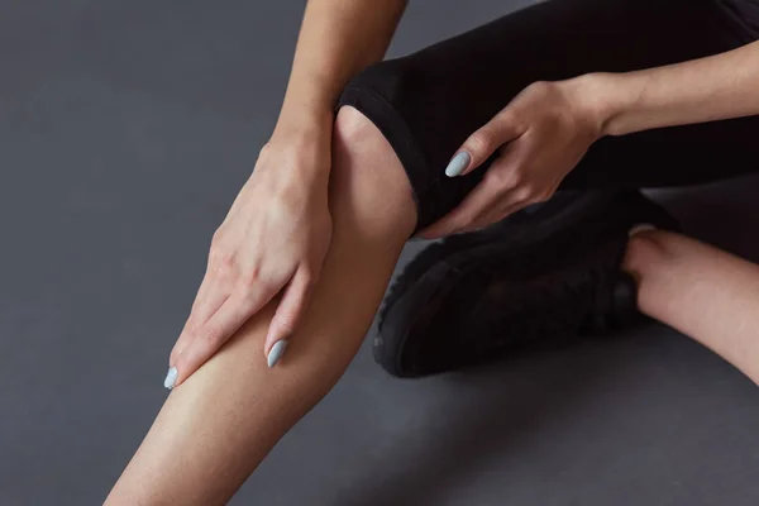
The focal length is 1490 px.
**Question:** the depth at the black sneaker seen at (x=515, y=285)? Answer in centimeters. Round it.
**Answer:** 114 cm

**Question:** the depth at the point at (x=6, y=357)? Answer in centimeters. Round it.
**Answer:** 119 cm

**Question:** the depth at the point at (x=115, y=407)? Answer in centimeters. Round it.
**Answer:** 114 cm

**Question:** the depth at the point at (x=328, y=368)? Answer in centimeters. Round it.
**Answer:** 95 cm

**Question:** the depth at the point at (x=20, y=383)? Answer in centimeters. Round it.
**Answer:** 116 cm

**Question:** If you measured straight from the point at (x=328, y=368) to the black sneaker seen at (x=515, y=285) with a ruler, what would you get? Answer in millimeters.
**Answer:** 241 mm

